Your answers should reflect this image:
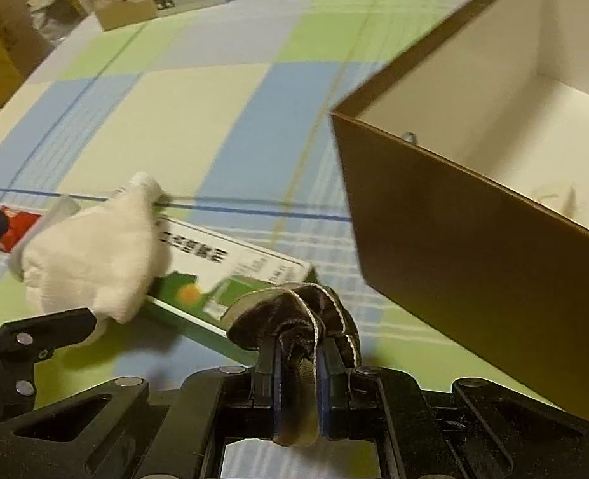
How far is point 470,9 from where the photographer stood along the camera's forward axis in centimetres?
21.5

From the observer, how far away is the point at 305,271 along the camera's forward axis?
9.53 inches

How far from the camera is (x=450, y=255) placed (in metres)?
0.18

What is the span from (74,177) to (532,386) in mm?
380

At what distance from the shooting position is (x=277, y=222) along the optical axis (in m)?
0.31

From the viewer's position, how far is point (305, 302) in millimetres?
140

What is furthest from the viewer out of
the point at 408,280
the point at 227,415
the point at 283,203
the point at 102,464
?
the point at 283,203

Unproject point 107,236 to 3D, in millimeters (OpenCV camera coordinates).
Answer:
(-104, -1, 252)

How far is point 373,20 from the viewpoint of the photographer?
0.44 m

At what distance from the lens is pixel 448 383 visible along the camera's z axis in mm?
219

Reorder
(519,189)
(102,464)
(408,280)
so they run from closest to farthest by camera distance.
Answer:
(102,464)
(408,280)
(519,189)

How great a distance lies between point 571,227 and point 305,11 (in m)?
0.44

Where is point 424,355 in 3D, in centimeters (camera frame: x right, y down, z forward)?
(6.6, 5.9, 23.2)

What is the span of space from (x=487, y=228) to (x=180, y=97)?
13.55 inches

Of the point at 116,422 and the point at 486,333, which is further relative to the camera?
the point at 486,333

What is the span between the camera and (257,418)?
0.09m

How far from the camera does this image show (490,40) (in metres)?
0.24

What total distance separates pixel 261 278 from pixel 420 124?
112mm

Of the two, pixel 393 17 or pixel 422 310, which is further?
pixel 393 17

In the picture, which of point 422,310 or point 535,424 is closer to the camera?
point 535,424

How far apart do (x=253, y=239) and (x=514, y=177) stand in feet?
0.57

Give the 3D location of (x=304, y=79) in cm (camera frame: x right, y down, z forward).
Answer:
(0.8, -13.8, 39.7)

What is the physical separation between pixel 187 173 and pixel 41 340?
199 millimetres
